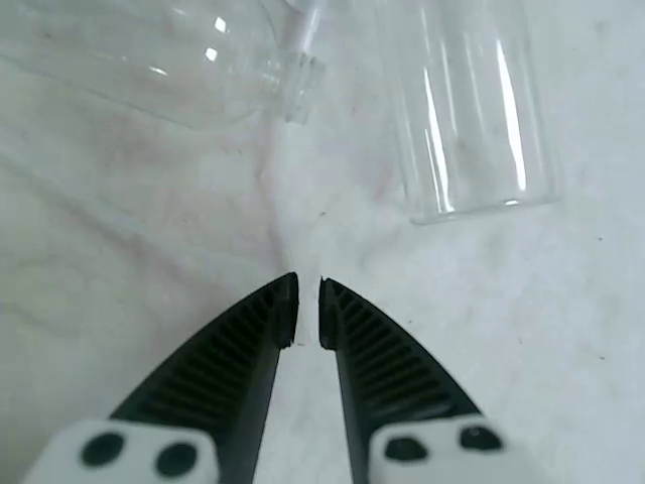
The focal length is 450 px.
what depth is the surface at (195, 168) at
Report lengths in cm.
About 16 cm.
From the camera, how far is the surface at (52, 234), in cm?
About 15 cm.
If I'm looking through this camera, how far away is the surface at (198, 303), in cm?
About 16 cm.
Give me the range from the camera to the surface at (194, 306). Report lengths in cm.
About 16 cm.
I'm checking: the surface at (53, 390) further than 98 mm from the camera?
Yes.
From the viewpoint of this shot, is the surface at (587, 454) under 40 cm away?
Yes.
